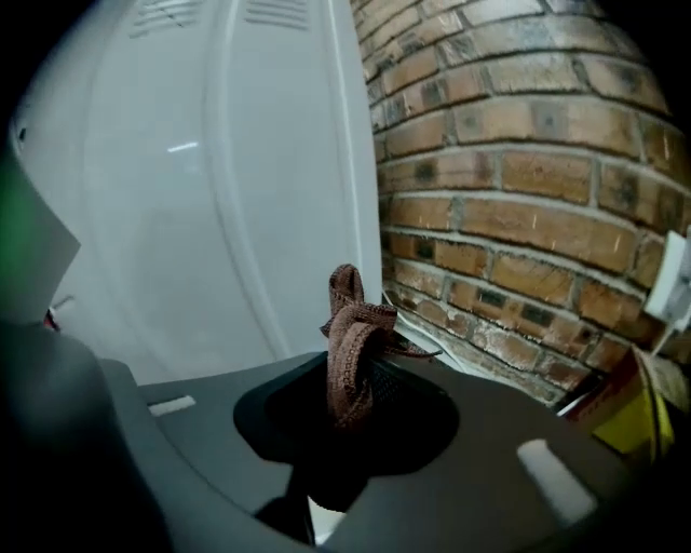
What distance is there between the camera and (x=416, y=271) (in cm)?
29.7

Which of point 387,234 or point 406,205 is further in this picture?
point 387,234

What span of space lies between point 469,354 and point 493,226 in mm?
228

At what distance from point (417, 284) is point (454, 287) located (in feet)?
0.24

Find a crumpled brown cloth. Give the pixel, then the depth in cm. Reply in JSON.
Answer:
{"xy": [351, 347], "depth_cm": 8.6}

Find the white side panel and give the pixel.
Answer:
(217, 163)

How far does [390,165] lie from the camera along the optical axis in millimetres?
264

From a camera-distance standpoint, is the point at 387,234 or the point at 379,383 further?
the point at 387,234

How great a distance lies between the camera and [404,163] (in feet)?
0.79

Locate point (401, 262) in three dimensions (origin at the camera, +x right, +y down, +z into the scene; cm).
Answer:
(10.8, -1.8, 32.2)

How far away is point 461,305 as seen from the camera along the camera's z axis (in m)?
0.24

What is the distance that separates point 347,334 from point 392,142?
0.32 metres

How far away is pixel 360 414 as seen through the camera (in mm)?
79

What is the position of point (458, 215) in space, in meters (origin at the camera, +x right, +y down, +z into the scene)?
(0.158, -0.081, 0.201)

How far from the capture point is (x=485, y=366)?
0.700ft

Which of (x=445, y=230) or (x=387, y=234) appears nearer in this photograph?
(x=445, y=230)

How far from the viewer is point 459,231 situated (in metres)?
0.21

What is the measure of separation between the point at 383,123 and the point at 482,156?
18.8 cm

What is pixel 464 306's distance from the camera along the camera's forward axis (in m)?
0.23
